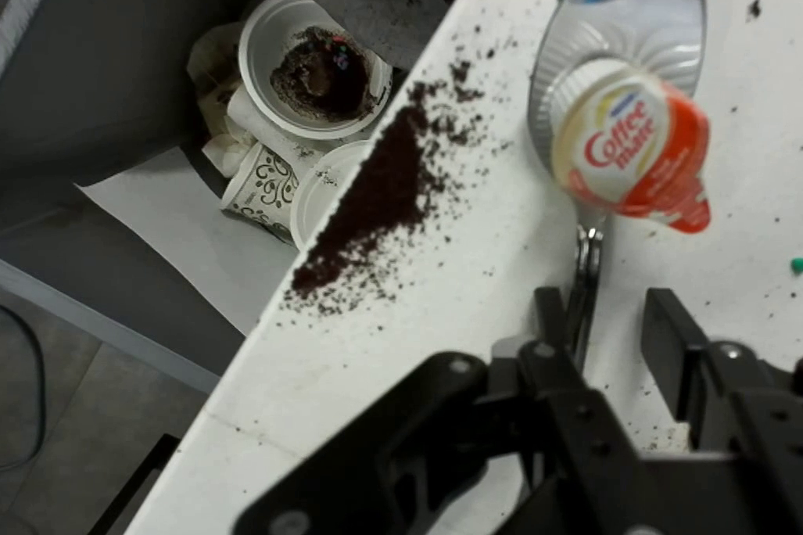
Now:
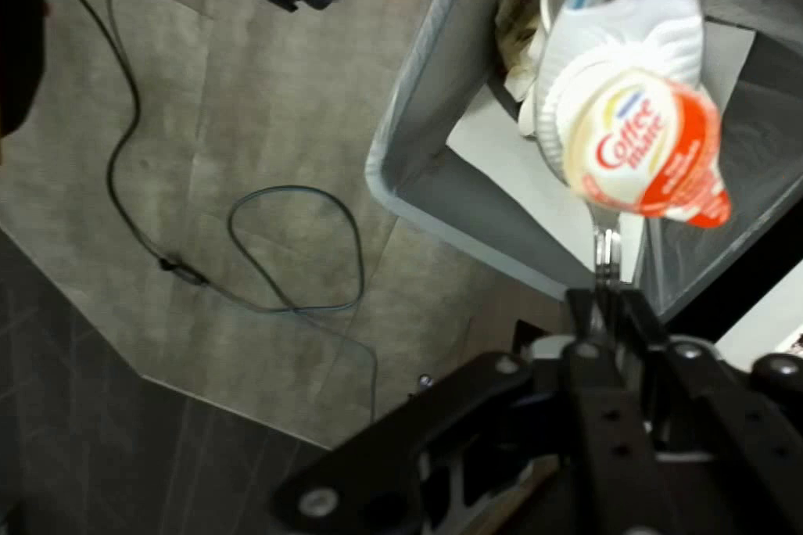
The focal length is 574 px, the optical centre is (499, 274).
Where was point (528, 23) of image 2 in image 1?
[231, 85]
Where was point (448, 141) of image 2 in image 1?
[90, 193]
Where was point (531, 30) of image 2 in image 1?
[231, 92]
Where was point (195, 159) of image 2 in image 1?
out of view
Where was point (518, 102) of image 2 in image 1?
[226, 176]
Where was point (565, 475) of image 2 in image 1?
on the gripper
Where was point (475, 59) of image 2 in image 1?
[155, 109]
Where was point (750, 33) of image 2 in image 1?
hidden
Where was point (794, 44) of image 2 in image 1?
hidden
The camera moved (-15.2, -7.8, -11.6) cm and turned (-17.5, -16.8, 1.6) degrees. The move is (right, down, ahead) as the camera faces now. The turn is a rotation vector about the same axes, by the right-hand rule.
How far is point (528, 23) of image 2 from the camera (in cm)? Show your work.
Match in image 1: (231, 85)
Lens distortion: small
Without the rotation = (231, 85) rotated by (17.5, 16.8, -1.6) degrees = (384, -102)
Shift in x = 384 - 528 = -144 px
Pixels from centre = 384 - 499 = -115 px
Depth = (focal length * move right - pixels from centre * move ahead) / shift = (574 * (-15.2) - (-115) * (-11.6)) / (-144) = (-8724.8 - 1334) / (-144) = -10058.8 / (-144) = 69.9 cm
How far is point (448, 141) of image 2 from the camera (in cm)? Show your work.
Match in image 1: (90, 193)
Lens distortion: small
Without the rotation = (90, 193) rotated by (17.5, 16.8, -1.6) degrees = (279, 36)
Shift in x = 279 - 448 = -169 px
Pixels from centre = 279 - 499 = -220 px
Depth = (focal length * move right - pixels from centre * move ahead) / shift = (574 * (-15.2) - (-220) * (-11.6)) / (-169) = (-8724.8 - 2552) / (-169) = -11276.8 / (-169) = 66.7 cm
